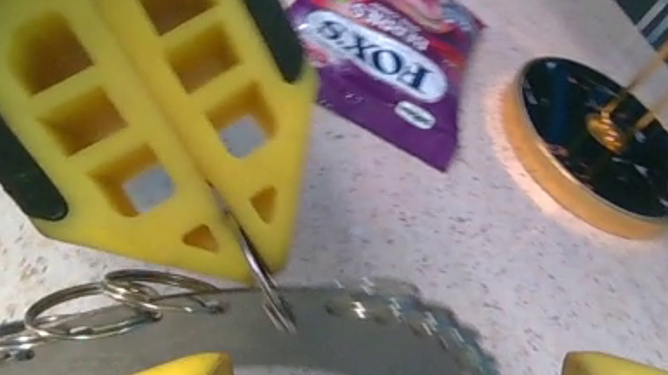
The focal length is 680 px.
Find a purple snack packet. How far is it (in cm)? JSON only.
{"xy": [387, 40], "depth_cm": 43.1}
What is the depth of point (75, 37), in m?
0.102
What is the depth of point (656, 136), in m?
0.516
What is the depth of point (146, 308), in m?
0.114
